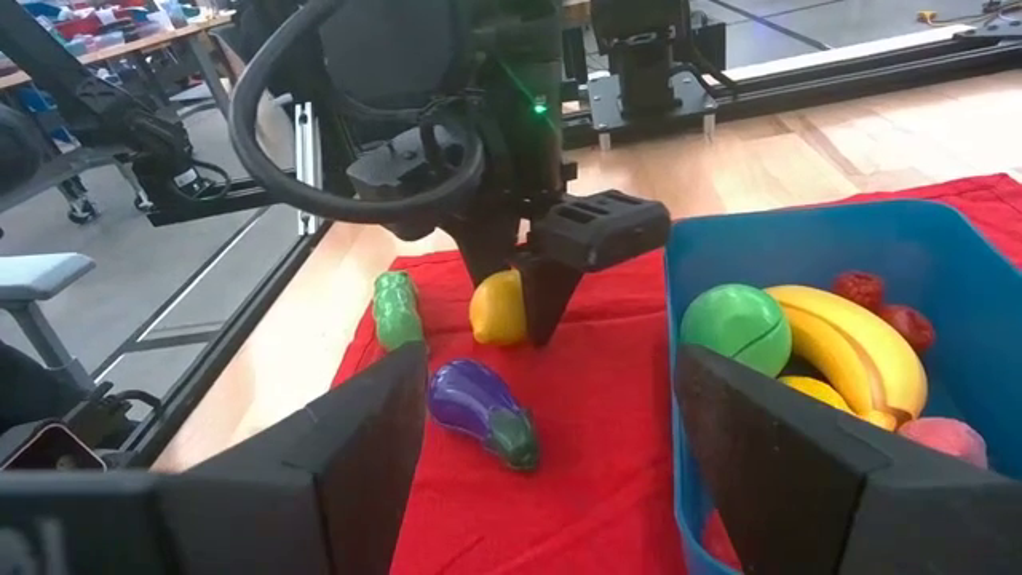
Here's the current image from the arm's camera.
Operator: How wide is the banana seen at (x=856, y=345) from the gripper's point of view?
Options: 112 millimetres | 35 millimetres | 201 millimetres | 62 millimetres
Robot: 35 millimetres
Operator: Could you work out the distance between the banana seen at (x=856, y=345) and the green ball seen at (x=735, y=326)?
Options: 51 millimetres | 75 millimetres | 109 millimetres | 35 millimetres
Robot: 51 millimetres
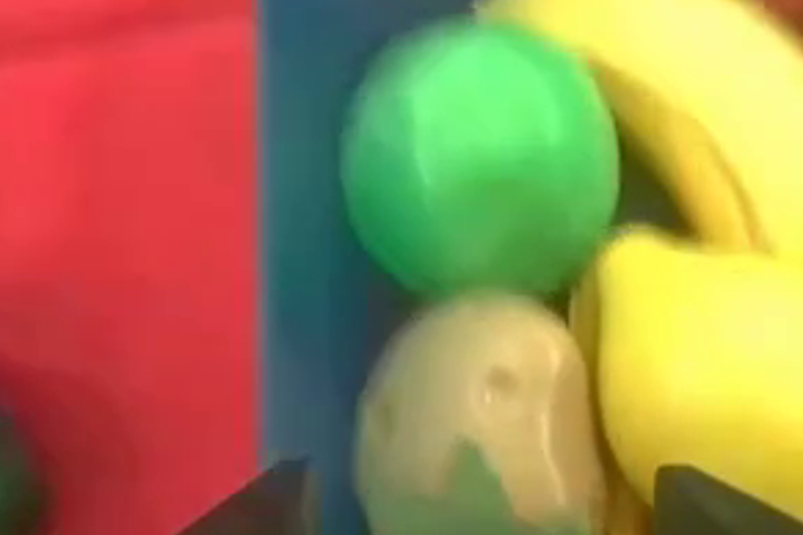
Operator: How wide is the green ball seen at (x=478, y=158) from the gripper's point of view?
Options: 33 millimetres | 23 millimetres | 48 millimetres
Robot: 48 millimetres
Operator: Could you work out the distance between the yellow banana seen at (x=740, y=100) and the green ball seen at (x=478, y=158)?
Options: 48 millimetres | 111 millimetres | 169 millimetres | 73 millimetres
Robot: 48 millimetres
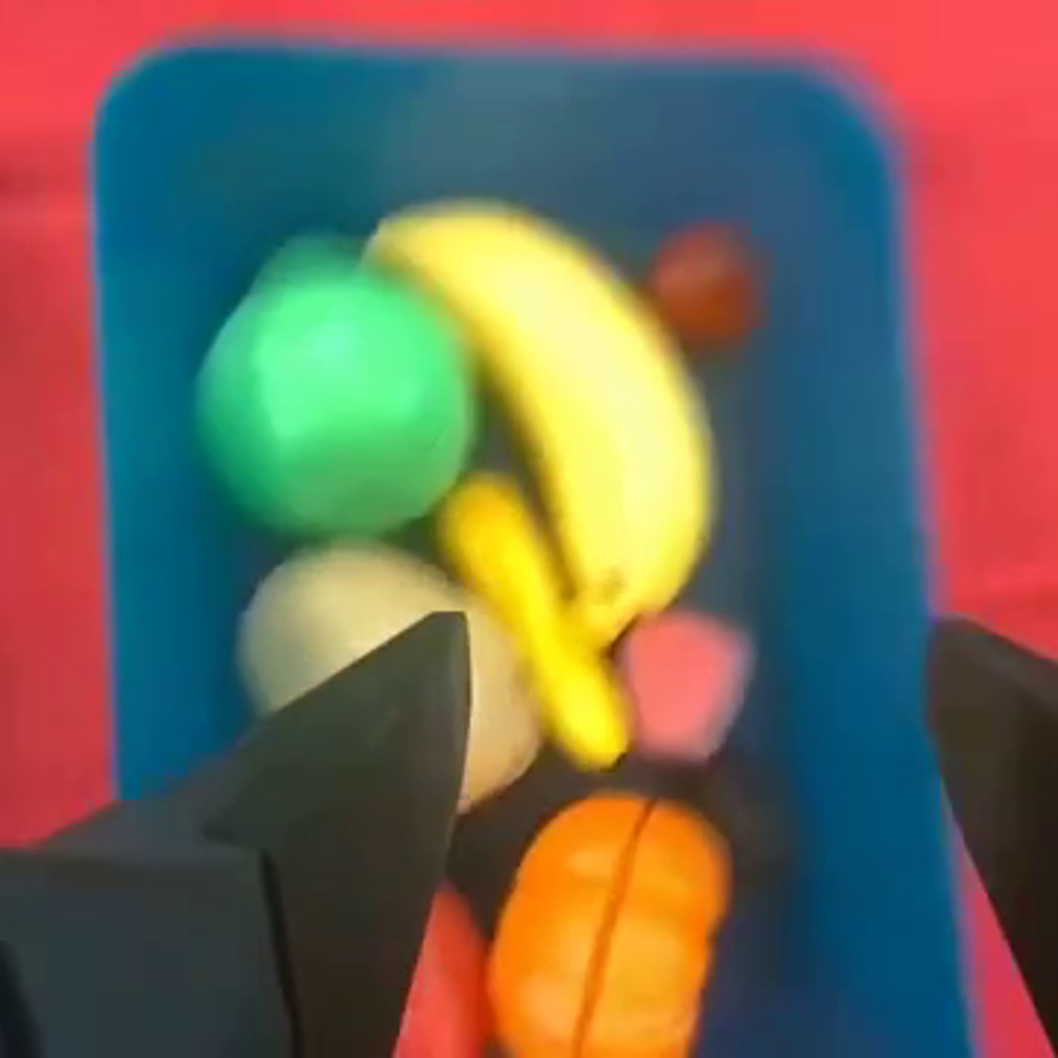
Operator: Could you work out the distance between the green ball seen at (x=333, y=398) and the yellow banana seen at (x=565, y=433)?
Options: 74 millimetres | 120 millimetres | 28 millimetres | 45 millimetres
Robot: 45 millimetres
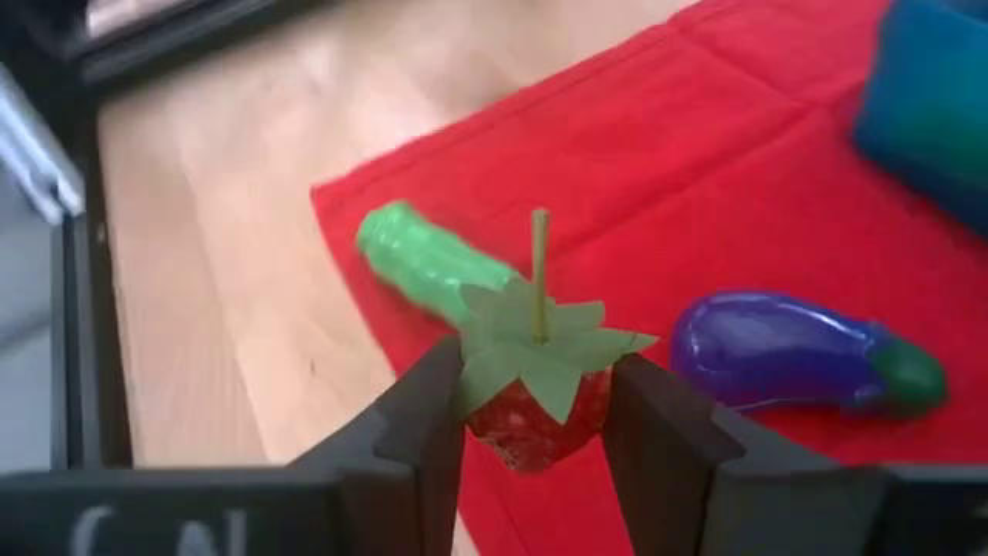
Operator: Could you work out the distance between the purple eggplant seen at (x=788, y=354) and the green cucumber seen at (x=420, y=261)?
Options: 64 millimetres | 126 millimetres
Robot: 126 millimetres
